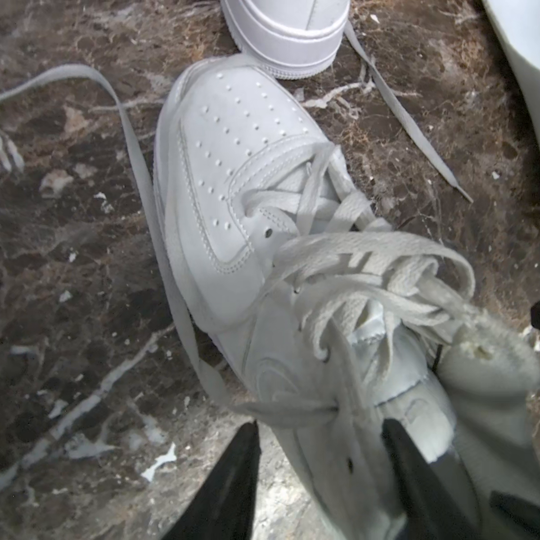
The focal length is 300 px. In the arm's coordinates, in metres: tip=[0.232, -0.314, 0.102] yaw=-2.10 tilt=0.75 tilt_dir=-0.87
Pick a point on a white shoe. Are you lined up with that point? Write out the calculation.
White shoe: pixel (291, 32)
Going straight down, the gripper lands at: (270, 389)
Error right in the image ≈ 0.000 m
Error up in the image ≈ 0.188 m
Image right, in the arm's axes = (cos(yaw), sin(yaw)) = (cos(-2.10), sin(-2.10)) = (-0.505, -0.863)
Image up, in the arm's axes = (-sin(yaw), cos(yaw)) = (0.863, -0.505)
Move = error right * image right + error up * image up = 0.000 * (-0.505, -0.863) + 0.188 * (0.863, -0.505) = (0.162, -0.095) m
New position = tip + move = (0.232, -0.314) + (0.162, -0.095) = (0.394, -0.409) m
Distance to move = sqrt(0.162^2 + (-0.095)^2) = 0.188 m
Lined up (within 0.02 m)? 0.188 >= 0.02, so no
